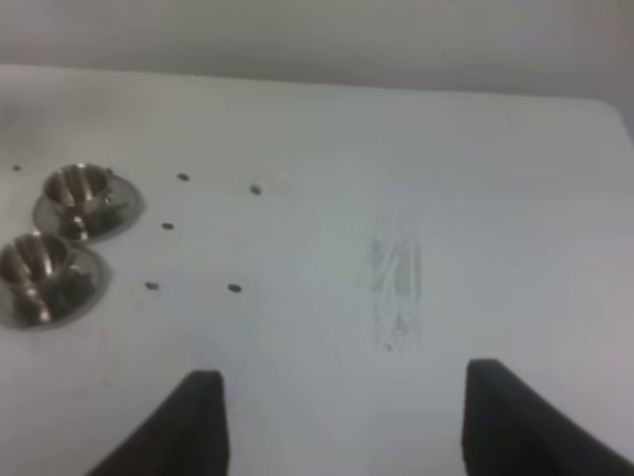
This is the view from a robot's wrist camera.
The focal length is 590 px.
(1) Depth estimate for the spot at (105, 451), please. Reply in plain English.
Solution: Roughly 41.5 centimeters from the viewpoint.
(2) Answer this for the image: the grey scuff located at (396, 283) closer to the camera than the spot at (206, 427)? Write 1 for yes and 0 for no.
Solution: 0
(3) Tell me whether the spot at (274, 62) is closer to the camera than the spot at (355, 219). Write 1 for yes and 0 for no.
Solution: 0
(4) Estimate the distance from the camera to the spot at (447, 135). Reply in plain English.
Solution: Depth: 68.8 centimeters.
(5) Where along the depth axis is the spot at (454, 137), counting from the camera? Reply in plain English.
Solution: Roughly 68.5 centimeters.
(6) Any idea how far the grey scuff located at (396, 283) is from the spot at (206, 427)? Reply in plain English.
Solution: Just about 43.8 centimeters.
(7) What is the depth value of the spot at (43, 149)? Reply in plain English.
Solution: The spot at (43, 149) sits about 65.0 centimeters away.
